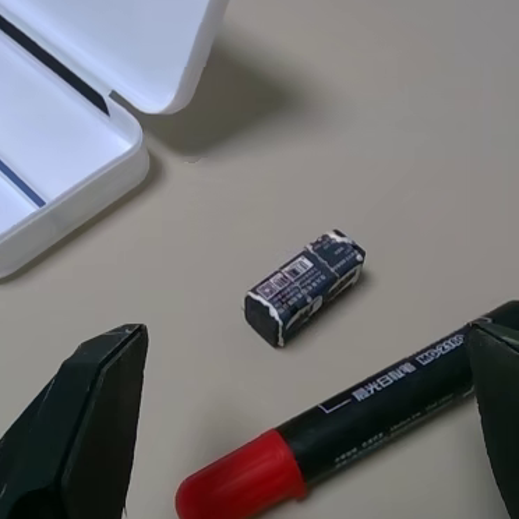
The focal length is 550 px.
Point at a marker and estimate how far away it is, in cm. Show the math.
Pixel: (275, 469)
Opposite edges: (316, 406), (348, 465)
Apparent span = √((348 − 316)² + (465 − 406)²) = 67 px
Real span ≈ 1.8 cm
Depth = focal length × real span / apparent span = 550 × 1.8 / 67 = 14.8 cm
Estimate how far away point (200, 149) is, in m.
0.221
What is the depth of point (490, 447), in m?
0.107
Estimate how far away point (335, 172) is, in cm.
21.5
